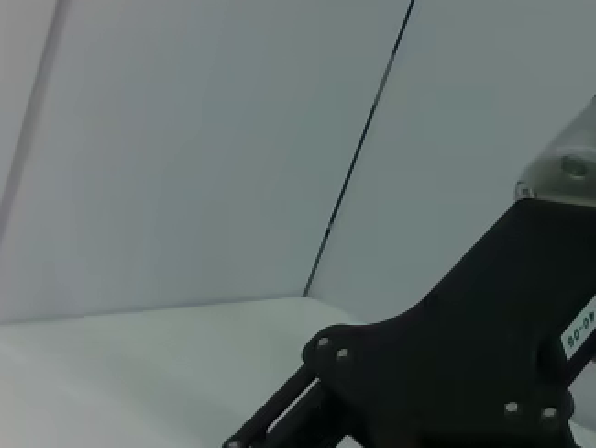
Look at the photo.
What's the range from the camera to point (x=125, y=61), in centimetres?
61.0 centimetres
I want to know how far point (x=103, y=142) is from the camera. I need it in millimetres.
620 millimetres
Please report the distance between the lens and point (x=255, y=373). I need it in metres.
0.681 metres
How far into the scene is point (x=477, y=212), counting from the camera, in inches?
33.5 inches
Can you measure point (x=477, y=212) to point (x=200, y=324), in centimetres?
24.2 centimetres
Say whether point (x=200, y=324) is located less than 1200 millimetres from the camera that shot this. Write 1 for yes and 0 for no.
1
